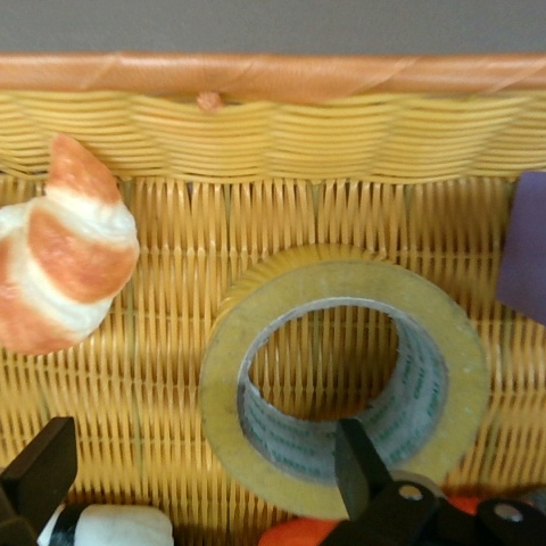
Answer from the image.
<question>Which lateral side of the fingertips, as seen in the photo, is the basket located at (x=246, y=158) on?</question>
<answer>right</answer>
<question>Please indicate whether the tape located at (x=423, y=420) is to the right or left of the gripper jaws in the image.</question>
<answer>right</answer>
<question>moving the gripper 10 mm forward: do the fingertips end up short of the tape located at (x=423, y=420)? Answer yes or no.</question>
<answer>Yes.</answer>
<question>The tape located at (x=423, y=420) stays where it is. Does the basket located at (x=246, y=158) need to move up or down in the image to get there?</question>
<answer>down</answer>
